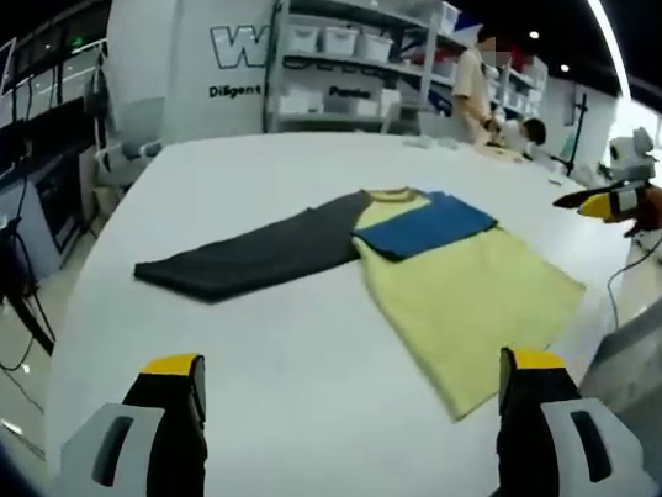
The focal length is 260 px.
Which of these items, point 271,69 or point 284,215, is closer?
point 284,215

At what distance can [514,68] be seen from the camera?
2.972 m

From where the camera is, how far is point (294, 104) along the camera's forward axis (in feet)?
6.311

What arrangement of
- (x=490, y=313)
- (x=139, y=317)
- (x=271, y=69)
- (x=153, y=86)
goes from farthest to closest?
(x=271, y=69), (x=153, y=86), (x=490, y=313), (x=139, y=317)

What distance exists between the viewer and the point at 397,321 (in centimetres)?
26.2

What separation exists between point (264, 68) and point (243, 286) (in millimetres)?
2620

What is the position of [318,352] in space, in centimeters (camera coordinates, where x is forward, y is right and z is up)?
(23.0, -1.2, -9.6)

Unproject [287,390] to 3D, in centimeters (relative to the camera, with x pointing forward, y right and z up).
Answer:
(19.4, -3.7, -11.8)

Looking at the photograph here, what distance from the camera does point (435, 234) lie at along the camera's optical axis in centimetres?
40.9

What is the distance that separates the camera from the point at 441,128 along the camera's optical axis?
4.552ft

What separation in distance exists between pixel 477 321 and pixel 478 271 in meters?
0.104

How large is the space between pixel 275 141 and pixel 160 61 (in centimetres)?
179.3

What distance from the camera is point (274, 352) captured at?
0.740 ft

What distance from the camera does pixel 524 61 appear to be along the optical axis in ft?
9.641

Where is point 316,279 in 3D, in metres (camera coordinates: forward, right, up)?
(0.313, -0.018, -0.037)

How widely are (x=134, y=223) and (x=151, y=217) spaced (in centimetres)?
3.5

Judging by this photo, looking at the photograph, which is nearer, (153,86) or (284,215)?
(284,215)

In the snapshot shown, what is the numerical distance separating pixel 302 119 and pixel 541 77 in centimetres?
489.0

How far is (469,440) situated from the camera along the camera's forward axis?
0.150 meters

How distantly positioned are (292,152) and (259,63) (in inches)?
80.89

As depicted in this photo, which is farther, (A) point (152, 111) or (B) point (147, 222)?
(A) point (152, 111)

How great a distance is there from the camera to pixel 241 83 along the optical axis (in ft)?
6.860

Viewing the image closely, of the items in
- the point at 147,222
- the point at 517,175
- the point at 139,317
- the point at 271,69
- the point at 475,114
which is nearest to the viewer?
the point at 139,317
